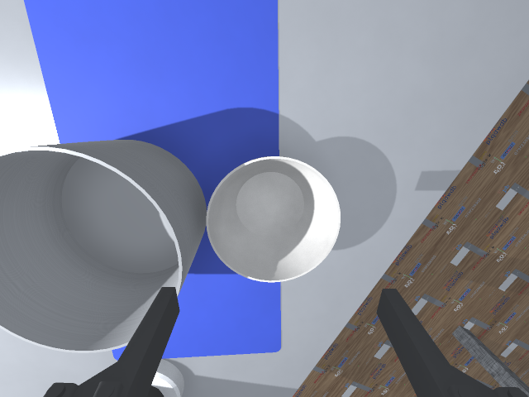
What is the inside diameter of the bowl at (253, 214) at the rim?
around 4.4 inches
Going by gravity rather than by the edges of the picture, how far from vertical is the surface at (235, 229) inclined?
around 30 deg
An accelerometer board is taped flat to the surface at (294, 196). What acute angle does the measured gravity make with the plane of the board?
around 90 deg
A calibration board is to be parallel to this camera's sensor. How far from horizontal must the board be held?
around 16 deg
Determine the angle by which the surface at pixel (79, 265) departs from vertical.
around 1 deg
